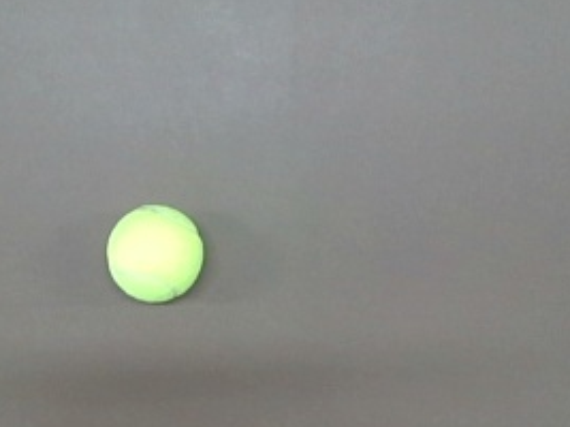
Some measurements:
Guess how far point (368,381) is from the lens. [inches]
24.1
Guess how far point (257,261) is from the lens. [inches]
23.7
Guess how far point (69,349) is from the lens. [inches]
23.5
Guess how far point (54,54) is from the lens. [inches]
23.0
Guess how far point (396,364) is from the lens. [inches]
24.1
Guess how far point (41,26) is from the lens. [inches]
23.0
